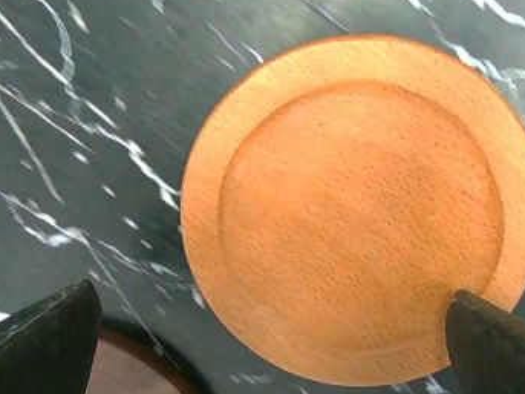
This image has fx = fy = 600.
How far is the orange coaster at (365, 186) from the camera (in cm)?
14.7
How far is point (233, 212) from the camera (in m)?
0.152
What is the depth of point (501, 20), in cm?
13.7
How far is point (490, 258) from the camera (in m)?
0.144
